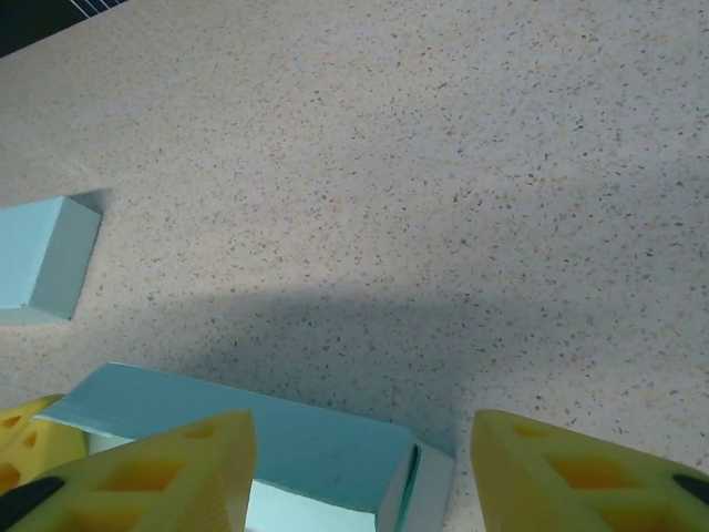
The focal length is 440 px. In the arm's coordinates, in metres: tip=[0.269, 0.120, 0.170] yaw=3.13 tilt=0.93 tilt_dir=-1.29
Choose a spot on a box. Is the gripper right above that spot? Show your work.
Box: pixel (48, 235)
Spot straight below the gripper: (471, 448)
Gap right in the image: about -0.332 m
Gap up in the image: about 0.172 m
Image right, in the arm's axes = (cos(yaw), sin(yaw)) = (cos(3.13), sin(3.13)) = (-1.000, 0.012)
Image up, in the arm's axes = (-sin(yaw), cos(yaw)) = (-0.012, -1.000)
Move = gap right * image right + gap up * image up = -0.332 * (-1.000, 0.012) + 0.172 * (-0.012, -1.000) = (0.330, -0.176) m
Target = tip + move = (0.269, 0.120) + (0.330, -0.176) = (0.599, -0.056) m
Length of the move = sqrt(0.330^2 + (-0.176)^2) = 0.374 m
Lined up (within 0.02 m)? 0.374 >= 0.02, so no
